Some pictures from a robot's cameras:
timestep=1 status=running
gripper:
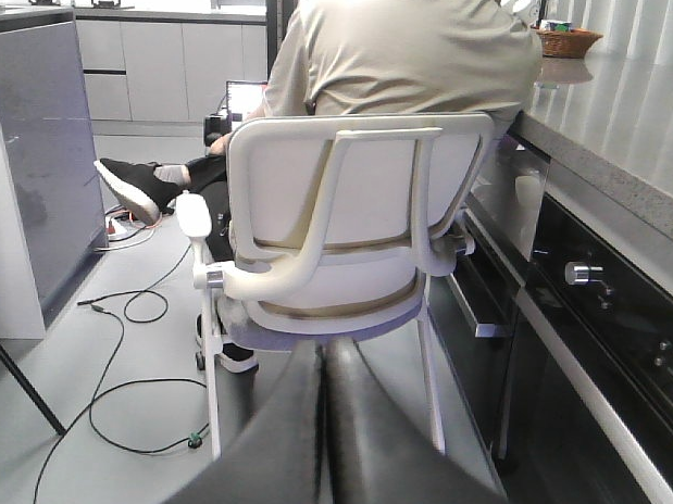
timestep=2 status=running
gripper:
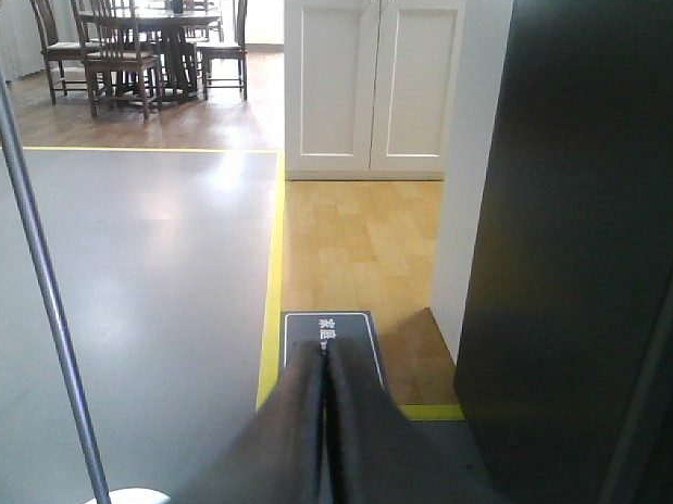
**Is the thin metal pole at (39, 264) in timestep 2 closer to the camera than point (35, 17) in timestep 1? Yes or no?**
Yes.

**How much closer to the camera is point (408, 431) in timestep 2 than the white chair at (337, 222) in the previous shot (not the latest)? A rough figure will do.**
31 inches.

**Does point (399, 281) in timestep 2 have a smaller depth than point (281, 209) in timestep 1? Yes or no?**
No.

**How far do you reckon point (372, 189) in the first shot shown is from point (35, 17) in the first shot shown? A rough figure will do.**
53 inches.

